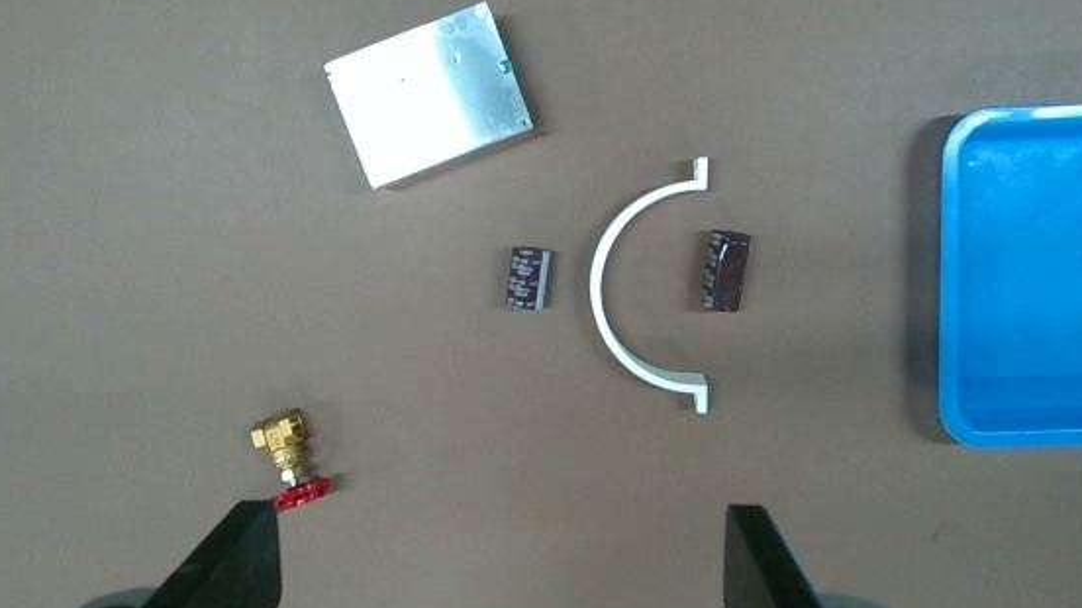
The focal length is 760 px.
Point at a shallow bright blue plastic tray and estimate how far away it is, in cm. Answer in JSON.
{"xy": [1055, 202], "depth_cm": 59.9}
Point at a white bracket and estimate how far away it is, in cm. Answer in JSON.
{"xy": [688, 383], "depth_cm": 59.8}
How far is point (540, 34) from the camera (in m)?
0.596
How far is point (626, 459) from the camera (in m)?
0.629
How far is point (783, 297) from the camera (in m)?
0.613
